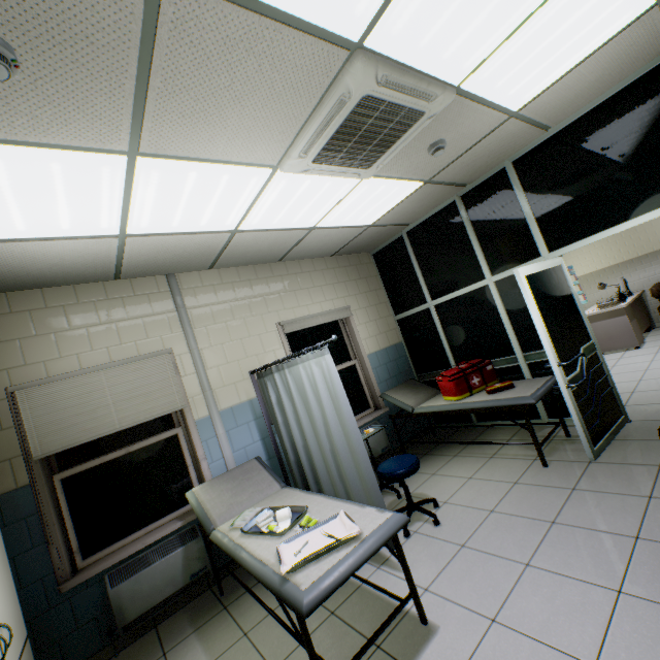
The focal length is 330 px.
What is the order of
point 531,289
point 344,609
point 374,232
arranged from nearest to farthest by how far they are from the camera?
point 344,609 → point 531,289 → point 374,232

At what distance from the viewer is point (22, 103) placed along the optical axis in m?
1.47

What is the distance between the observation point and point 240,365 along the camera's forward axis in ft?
13.3

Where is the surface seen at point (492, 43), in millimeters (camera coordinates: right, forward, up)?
(1026, 2084, 1807)

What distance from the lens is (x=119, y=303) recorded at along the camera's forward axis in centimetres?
350

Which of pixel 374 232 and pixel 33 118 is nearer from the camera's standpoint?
pixel 33 118

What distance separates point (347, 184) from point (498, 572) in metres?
3.37

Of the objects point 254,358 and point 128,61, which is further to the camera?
point 254,358

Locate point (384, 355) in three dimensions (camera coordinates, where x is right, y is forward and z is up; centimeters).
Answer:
(90, 548, -42)

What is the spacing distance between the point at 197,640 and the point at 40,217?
3.36 metres

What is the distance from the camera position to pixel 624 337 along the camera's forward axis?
6.25 meters

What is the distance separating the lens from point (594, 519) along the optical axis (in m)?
2.43

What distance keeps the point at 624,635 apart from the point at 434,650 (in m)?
0.95

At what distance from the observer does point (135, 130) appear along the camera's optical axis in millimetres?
1825

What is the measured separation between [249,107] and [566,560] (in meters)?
3.47

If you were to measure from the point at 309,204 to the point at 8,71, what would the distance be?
2.35 m

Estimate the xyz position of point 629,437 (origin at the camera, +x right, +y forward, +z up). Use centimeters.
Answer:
(302, 333, -109)

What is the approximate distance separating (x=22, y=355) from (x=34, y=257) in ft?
3.17

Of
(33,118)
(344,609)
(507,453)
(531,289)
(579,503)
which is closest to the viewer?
(33,118)

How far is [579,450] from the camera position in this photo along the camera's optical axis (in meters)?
3.43

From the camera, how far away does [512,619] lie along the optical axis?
1903 mm

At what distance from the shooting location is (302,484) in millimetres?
3416
